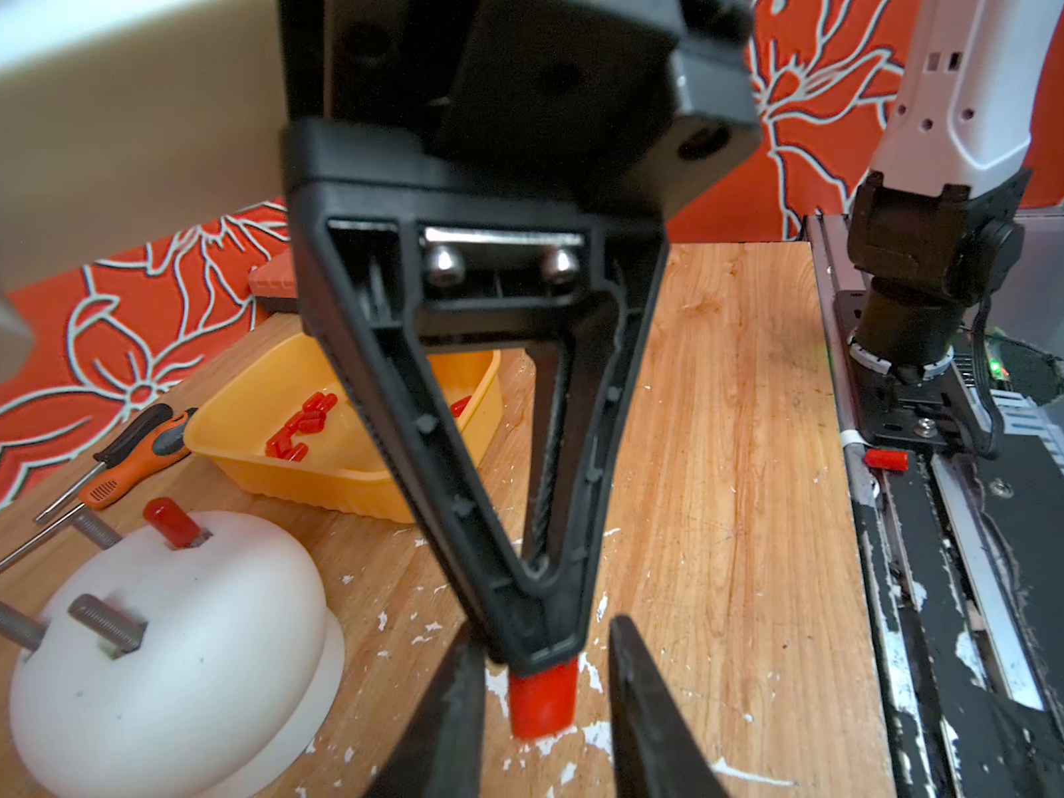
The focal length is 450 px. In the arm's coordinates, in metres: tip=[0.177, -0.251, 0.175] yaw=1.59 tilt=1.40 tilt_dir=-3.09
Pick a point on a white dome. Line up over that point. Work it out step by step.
White dome: at (173, 635)
Spot straight below the gripper: (544, 639)
Gap right in the picture ≈ -0.161 m
Gap up in the picture ≈ 0.040 m
Picture right, in the arm's axes = (cos(yaw), sin(yaw)) = (cos(1.59), sin(1.59)) = (-0.019, 1.000)
Picture up, in the arm's axes = (-sin(yaw), cos(yaw)) = (-1.000, -0.019)
Move = gap right × picture right + gap up × picture up = -0.161 × (-0.019, 1.000) + 0.040 × (-1.000, -0.019) = (-0.037, -0.162) m
Goal = tip + move = (0.177, -0.251) + (-0.037, -0.162) = (0.140, -0.413) m
Length of the move = √((-0.037)² + (-0.162)²) = 0.166 m
Already lined up (within 0.02 m)? 0.166 ≥ 0.02, so no
